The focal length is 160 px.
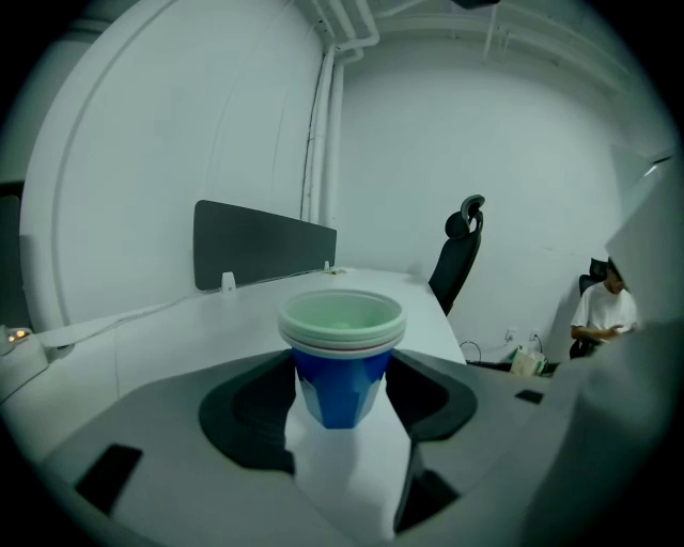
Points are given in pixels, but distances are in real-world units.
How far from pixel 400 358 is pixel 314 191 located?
3.015 ft

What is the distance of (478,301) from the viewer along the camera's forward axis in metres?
0.942

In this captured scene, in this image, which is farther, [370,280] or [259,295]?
[370,280]

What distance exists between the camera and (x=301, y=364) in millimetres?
74

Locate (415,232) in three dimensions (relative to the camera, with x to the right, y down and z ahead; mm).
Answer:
(493, -280, 1011)

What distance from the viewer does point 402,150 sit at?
93.8 cm

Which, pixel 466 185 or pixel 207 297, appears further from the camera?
pixel 466 185

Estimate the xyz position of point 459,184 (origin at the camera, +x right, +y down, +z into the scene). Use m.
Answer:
(0.796, -0.611, 0.872)

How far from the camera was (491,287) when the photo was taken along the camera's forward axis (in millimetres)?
900

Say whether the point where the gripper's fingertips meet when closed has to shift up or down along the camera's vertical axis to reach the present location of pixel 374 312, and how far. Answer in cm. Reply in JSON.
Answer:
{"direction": "up", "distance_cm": 2.9}

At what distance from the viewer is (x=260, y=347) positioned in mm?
208

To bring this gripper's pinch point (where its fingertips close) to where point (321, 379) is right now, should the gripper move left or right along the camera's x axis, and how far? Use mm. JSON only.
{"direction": "left", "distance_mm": 18}

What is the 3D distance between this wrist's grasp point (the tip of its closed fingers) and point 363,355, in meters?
0.052

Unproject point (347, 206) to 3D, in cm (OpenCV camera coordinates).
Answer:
(4.3, -47.8, 109.3)

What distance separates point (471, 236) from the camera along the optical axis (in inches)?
17.25

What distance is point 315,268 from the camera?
2.802 feet

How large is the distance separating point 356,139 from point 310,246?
3.095 ft

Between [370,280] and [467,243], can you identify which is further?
[370,280]

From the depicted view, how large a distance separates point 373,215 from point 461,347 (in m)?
1.209

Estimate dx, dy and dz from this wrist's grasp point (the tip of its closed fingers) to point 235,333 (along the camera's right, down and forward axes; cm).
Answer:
(-18.4, 4.6, 12.0)

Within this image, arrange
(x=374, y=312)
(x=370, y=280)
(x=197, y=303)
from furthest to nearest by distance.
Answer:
(x=370, y=280)
(x=197, y=303)
(x=374, y=312)

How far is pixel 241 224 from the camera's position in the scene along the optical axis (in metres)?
0.426

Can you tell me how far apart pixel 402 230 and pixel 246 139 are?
0.996 metres

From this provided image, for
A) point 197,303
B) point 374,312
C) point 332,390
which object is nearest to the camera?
point 332,390

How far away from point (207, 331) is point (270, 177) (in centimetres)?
69.0

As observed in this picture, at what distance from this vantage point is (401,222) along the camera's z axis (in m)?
1.027

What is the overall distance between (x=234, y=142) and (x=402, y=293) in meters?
0.842
